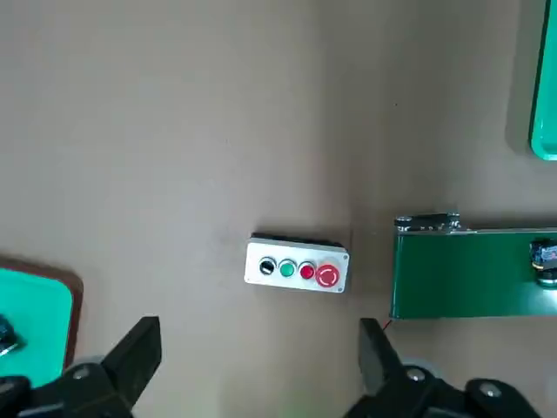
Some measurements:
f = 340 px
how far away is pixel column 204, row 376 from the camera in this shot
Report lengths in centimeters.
Pixel column 204, row 376 sits about 67.3 cm away.
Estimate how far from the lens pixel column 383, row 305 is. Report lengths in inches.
I'd say 25.6 in.
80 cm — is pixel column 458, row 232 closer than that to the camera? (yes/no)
Yes.
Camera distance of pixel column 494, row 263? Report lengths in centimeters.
57.0 cm.
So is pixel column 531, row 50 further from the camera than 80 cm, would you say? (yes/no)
No.
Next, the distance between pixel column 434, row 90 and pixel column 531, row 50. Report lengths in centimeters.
That's roughly 17.2 cm.
